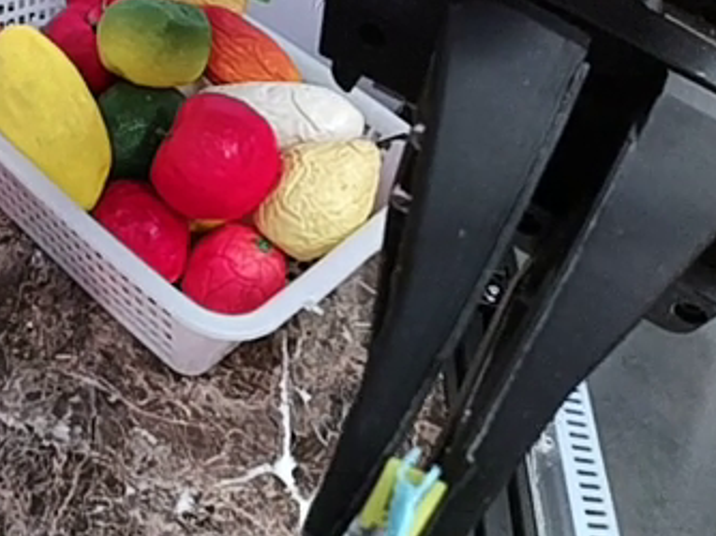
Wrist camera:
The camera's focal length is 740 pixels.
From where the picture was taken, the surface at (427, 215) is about 9.4 cm away.
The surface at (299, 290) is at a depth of 38.9 cm.
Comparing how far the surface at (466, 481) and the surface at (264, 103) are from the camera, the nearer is the surface at (466, 481).
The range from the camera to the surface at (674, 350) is 64.6 cm.
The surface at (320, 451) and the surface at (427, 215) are 37.3 cm apart.
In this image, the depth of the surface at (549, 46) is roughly 9.5 cm.
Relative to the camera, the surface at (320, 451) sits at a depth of 44.6 cm.
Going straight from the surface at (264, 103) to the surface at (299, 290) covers 14.8 cm.
